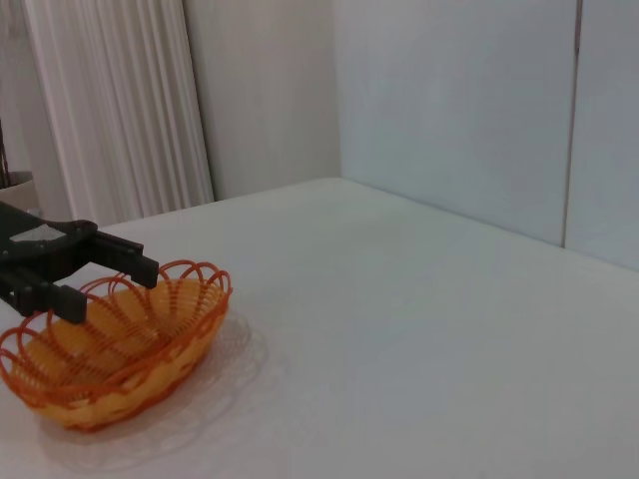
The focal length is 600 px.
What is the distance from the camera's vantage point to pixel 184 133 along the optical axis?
1566 mm

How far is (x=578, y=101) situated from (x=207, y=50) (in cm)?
104.0

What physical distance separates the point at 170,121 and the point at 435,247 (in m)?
1.117

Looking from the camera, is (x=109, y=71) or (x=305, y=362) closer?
(x=305, y=362)

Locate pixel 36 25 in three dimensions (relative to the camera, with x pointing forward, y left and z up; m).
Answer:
(1.328, 0.630, 0.469)

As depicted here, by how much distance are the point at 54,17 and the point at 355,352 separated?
4.084 ft

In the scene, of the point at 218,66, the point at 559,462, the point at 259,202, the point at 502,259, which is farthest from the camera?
the point at 218,66

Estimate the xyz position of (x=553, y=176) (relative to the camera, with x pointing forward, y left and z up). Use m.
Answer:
(0.544, -0.203, 0.058)

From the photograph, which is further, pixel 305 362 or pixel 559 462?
pixel 305 362

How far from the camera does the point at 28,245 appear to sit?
380mm

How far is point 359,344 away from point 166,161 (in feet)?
4.143

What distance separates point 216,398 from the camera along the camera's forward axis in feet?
1.230

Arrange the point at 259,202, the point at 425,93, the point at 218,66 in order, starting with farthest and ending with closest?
the point at 218,66
the point at 259,202
the point at 425,93

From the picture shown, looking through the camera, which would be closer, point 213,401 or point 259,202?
point 213,401

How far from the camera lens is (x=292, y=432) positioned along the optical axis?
0.336 m

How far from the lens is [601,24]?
1.533 ft

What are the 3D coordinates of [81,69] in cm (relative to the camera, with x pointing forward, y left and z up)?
(139.8, 56.0, 39.3)

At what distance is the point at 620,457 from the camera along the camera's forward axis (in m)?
0.297

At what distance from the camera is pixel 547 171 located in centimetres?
54.9

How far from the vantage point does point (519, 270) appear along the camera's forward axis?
515 millimetres

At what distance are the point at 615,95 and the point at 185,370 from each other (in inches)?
14.94

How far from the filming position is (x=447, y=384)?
36.7 cm

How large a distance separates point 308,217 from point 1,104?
1.616m
